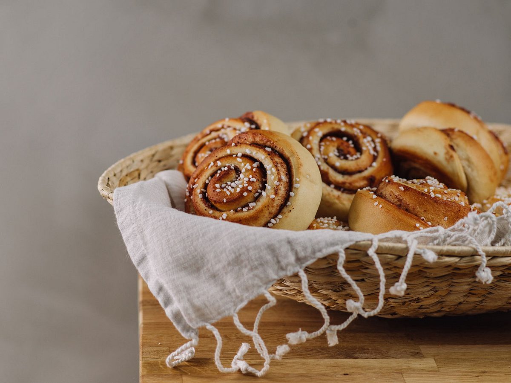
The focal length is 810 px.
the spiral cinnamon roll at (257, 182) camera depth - 57.7 centimetres.
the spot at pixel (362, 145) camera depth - 66.5 centimetres.
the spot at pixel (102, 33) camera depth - 84.9 centimetres.
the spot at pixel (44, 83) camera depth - 83.7 centimetres.
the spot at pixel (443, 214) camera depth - 58.2 centimetres.
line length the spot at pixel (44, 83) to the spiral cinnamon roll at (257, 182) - 35.7 centimetres.
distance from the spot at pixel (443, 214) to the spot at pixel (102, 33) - 43.9 centimetres.
